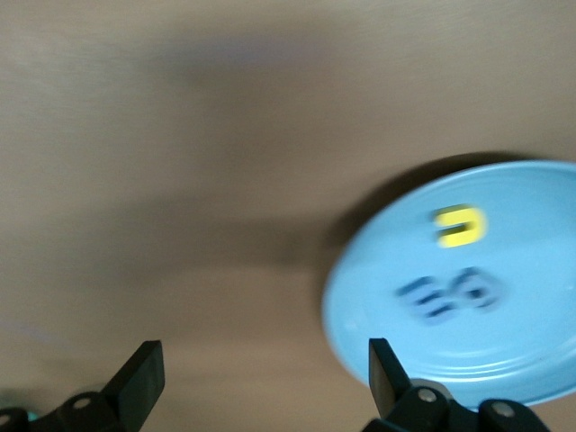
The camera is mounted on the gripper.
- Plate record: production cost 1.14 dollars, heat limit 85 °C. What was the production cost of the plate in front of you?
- 1.14 dollars
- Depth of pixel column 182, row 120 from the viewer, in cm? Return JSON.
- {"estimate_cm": 19.9}
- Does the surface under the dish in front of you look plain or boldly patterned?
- It looks plain, with only soft shadows and blurry shading.
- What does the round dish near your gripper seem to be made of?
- It seems to be made of smooth, slightly shiny plastic.
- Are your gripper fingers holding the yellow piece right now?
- No, the yellow piece is lying on the plate, away from your gripper fingers.
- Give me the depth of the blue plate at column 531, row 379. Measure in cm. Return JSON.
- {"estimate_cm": 24.9}
